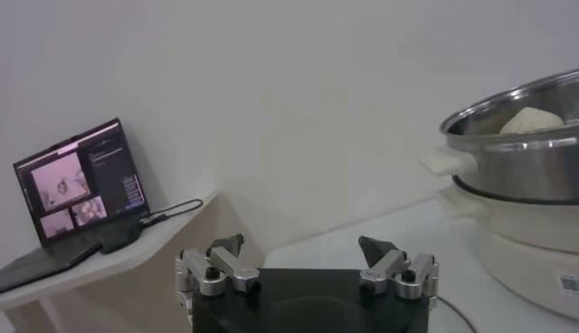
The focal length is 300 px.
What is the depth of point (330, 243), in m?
0.697
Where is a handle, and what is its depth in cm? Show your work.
Location: (447, 162)
Edges: (421, 162), (475, 159)
Apparent size = sqrt((475 - 421)**2 + (162 - 159)**2) = 54 px
Physical size ~ 6.8 cm
Distance = focal length * physical size / apparent size = 300 * 6.8 / 54 = 37.8 cm
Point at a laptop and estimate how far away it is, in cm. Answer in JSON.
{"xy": [81, 187], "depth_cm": 81.3}
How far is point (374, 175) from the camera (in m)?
0.714
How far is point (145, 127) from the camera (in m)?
0.783
